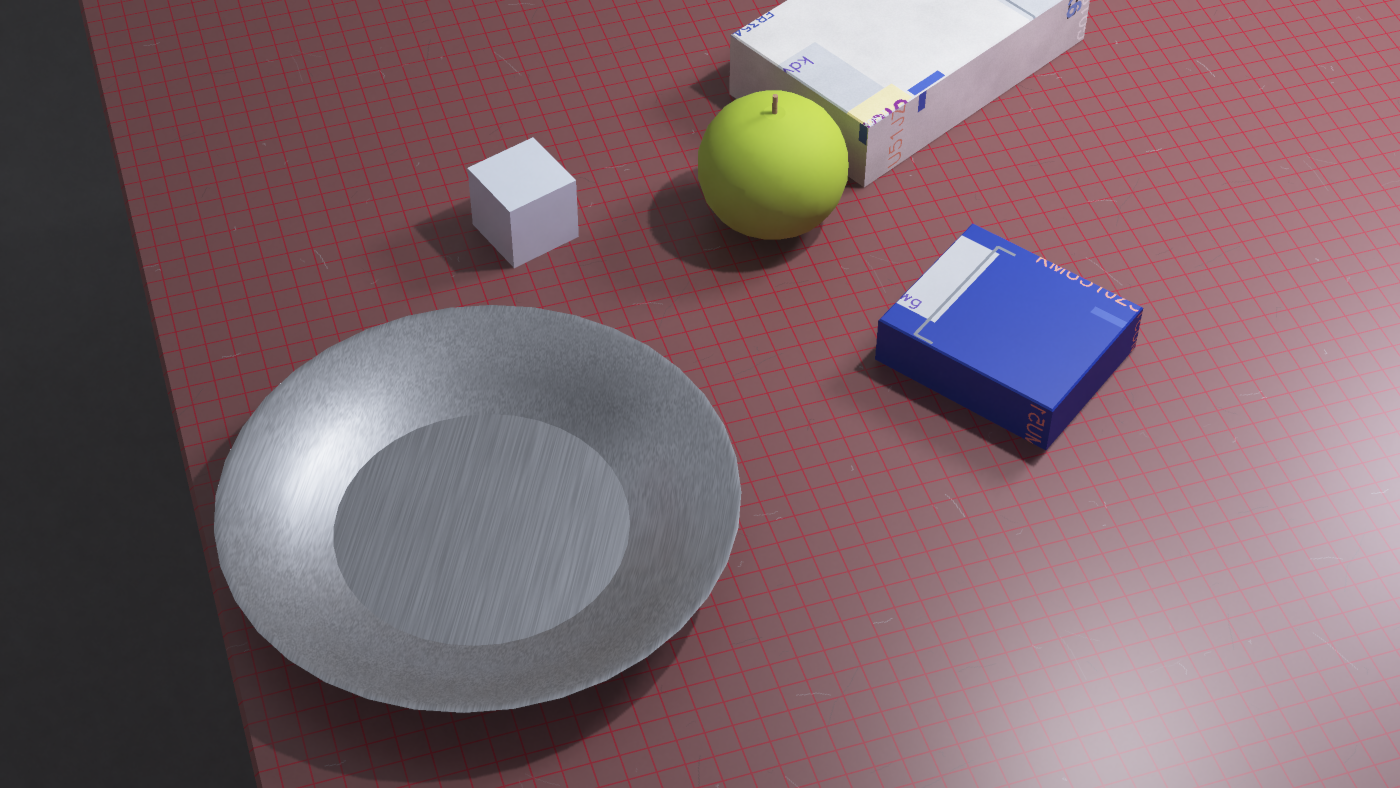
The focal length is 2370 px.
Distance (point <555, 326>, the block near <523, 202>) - 7 cm
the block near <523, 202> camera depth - 109 cm
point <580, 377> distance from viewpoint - 105 cm
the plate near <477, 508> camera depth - 101 cm
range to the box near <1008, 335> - 105 cm
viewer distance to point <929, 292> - 106 cm
